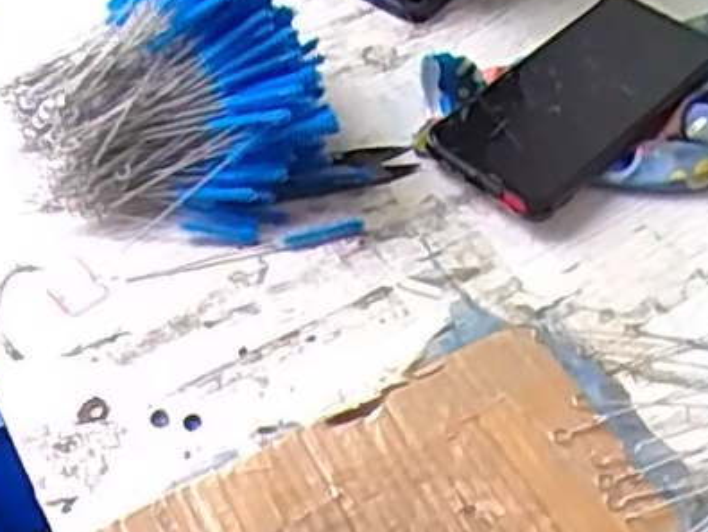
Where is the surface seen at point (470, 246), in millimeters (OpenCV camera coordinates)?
(55, -9, 511)

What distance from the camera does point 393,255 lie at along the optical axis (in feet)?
1.661

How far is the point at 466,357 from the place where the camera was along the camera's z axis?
467mm

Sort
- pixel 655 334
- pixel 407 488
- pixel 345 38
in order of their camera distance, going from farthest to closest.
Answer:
pixel 345 38 → pixel 655 334 → pixel 407 488

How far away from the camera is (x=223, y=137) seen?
0.506 metres

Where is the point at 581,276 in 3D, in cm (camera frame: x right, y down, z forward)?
(10.6, 0.5, 50.1)

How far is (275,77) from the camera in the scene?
0.508 m

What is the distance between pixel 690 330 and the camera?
1.581 feet

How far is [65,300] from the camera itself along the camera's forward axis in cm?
49.0

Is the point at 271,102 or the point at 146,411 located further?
the point at 271,102

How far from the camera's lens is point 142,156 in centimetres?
50.9

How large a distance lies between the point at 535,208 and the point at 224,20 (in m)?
0.172

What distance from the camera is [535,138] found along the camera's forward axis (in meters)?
0.528

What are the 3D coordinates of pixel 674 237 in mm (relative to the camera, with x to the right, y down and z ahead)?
(153, -14, 514)

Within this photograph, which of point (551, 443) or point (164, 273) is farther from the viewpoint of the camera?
point (164, 273)

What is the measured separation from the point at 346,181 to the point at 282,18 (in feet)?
0.278

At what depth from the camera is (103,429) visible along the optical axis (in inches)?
17.66

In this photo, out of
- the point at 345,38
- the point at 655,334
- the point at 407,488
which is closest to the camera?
the point at 407,488

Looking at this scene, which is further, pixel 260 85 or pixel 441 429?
pixel 260 85

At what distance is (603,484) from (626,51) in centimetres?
24.1

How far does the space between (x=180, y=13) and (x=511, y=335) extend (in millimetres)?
216

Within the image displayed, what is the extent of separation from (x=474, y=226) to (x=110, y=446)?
0.201 m

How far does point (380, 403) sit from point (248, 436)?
0.058 meters
